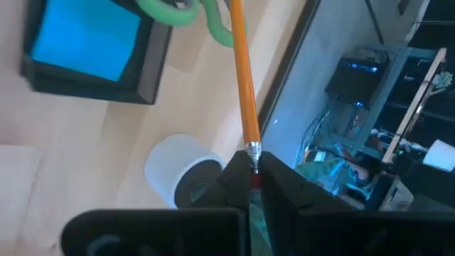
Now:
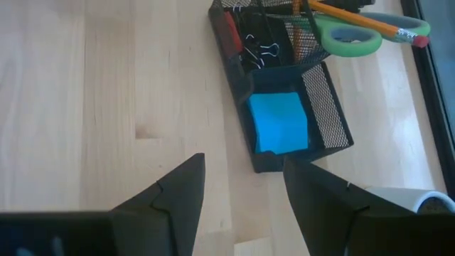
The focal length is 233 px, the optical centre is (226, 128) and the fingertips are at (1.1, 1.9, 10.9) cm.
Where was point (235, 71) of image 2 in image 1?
out of view
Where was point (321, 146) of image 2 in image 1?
[135, 89]
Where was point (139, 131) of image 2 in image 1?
out of view
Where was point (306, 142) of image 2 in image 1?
[118, 76]
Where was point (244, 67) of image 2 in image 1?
out of view
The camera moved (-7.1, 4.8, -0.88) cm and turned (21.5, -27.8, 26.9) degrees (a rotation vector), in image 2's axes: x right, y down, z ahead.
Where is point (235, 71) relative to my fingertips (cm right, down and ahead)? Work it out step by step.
In image 1: out of view, so can't triangulate
Depth ~ 26.2 cm
Right of the camera = (x - centre x) * depth / focal length = (235 - 226) * 26.2 / 233 = 1.0 cm
Down from the camera = (y - centre y) * depth / focal length = (71 - 128) * 26.2 / 233 = -6.4 cm
Offset = (right, down, depth) - fingertips = (1.0, -6.4, 26.2) - (1.1, 1.9, 10.9) = (-0.1, -8.3, 15.3) cm
Would closing now pinch that exact spot? no
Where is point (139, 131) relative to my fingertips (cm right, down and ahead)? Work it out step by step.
In image 1: out of view, so can't triangulate
Depth ~ 23.2 cm
Right of the camera = (x - centre x) * depth / focal length = (139 - 226) * 23.2 / 233 = -8.7 cm
Down from the camera = (y - centre y) * depth / focal length = (131 - 128) * 23.2 / 233 = 0.3 cm
Offset = (right, down, depth) - fingertips = (-8.7, 0.3, 23.2) - (1.1, 1.9, 10.9) = (-9.8, -1.6, 12.3) cm
Would closing now pinch that exact spot? no
